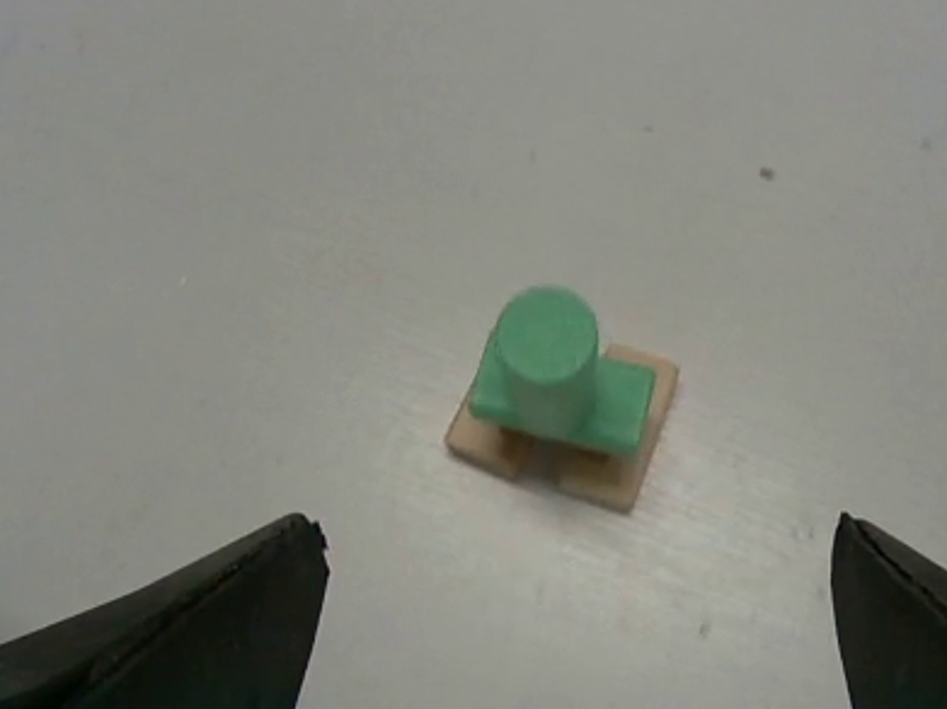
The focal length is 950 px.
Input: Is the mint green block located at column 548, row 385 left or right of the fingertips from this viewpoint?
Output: left
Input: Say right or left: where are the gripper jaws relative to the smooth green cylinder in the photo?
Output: right
